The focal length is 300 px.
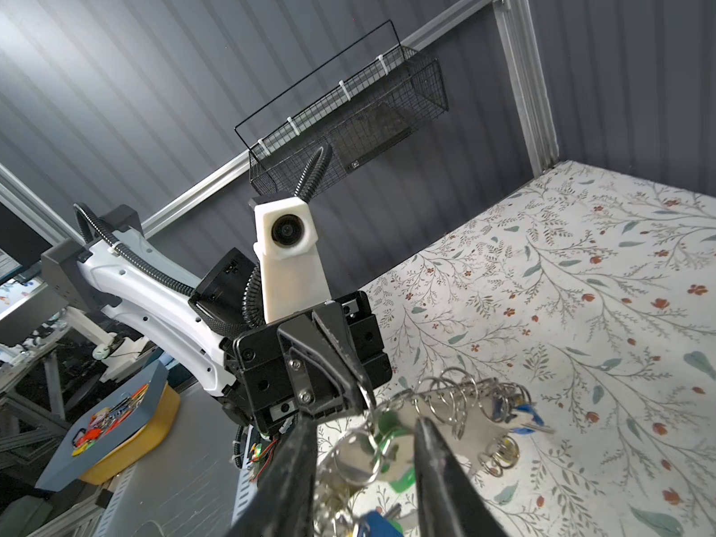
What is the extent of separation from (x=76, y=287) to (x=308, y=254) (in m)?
0.313

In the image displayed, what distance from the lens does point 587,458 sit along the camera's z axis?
1.001 feet

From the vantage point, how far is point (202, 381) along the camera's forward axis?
0.465 metres

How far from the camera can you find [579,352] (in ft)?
1.244

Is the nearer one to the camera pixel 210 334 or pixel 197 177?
pixel 210 334

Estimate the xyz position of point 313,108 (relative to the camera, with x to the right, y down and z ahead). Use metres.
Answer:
(-0.092, -0.307, 0.614)

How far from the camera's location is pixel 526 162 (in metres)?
0.763

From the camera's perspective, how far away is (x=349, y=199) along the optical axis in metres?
0.726

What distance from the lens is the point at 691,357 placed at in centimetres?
31.6

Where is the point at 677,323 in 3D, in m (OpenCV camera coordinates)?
(0.374, 0.060, 0.343)

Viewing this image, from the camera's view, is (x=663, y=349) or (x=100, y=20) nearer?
(x=663, y=349)

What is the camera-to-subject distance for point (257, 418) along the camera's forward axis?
0.206 metres

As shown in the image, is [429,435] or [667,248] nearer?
[429,435]

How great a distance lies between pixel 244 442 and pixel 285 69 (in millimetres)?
682

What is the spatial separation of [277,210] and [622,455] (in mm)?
387

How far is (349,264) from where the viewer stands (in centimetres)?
80.0

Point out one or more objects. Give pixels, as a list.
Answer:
- keyring (459, 393)
- green tag (391, 425)

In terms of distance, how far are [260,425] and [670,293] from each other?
1.615 ft
